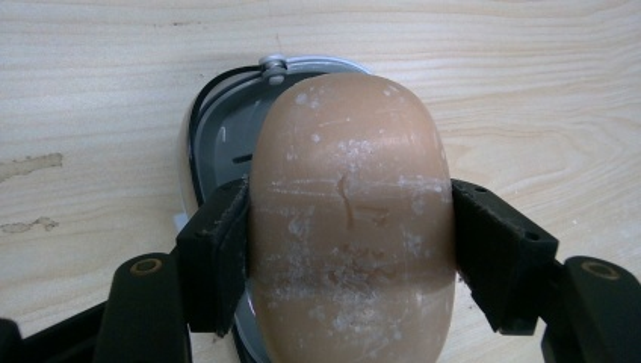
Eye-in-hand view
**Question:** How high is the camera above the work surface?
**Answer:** The camera is 16.8 cm above the work surface.

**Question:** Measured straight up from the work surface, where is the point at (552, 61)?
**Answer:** Measured up from the work surface, the point at (552, 61) is at 0.0 cm.

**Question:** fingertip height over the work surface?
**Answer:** To bring its tips level with the work surface, the hand must descend 6.3 cm.

